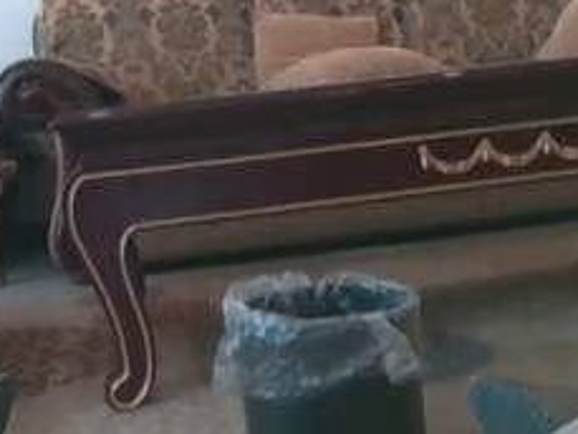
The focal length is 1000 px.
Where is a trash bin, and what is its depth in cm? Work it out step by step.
Position in the image: (321, 367)
Opposite edges: (215, 380), (419, 372)
Size in pixels = √((419 - 215)² + (380 - 372)²) = 204 px
True size ≈ 24.4 cm
Distance from the camera = focal length × true size / size in pixels = 1000 × 24.4 / 204 = 119.6 cm
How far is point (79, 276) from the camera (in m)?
2.784
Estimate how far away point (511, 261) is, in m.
2.590
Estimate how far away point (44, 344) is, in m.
2.234
